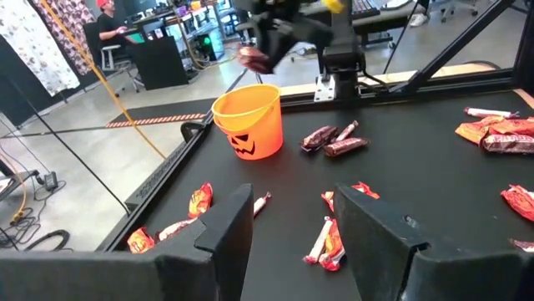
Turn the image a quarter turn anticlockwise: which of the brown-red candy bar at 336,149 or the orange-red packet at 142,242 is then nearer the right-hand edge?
the orange-red packet
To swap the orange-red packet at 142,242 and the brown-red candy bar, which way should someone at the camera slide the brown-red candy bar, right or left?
left
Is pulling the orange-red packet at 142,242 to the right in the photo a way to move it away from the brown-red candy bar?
no
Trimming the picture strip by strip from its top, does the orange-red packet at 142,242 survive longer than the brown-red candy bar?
yes
